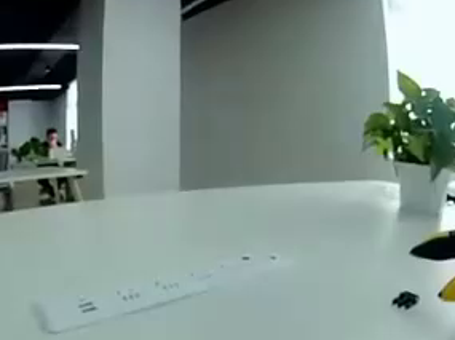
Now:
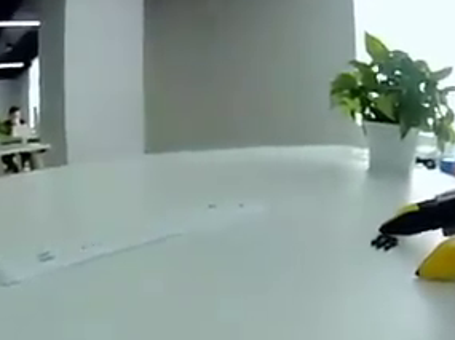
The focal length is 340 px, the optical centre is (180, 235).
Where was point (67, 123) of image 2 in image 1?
[105, 151]
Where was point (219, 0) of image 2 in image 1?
[254, 31]
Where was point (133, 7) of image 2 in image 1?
[170, 35]
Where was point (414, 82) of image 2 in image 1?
[445, 122]
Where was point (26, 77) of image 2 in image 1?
[64, 99]
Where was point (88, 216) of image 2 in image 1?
[126, 260]
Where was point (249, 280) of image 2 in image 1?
[278, 338]
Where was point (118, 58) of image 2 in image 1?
[155, 86]
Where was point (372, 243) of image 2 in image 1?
[395, 303]
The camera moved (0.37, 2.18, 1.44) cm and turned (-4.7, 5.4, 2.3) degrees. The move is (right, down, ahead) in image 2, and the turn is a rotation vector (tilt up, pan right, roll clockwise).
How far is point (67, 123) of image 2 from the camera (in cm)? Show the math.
Match in image 1: (105, 151)
Lens distortion: too large to triangulate
Depth by eye ≈ 263.2 cm
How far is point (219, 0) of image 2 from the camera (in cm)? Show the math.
Match in image 1: (254, 31)
Lens distortion: too large to triangulate
Depth by eye ≈ 265.3 cm
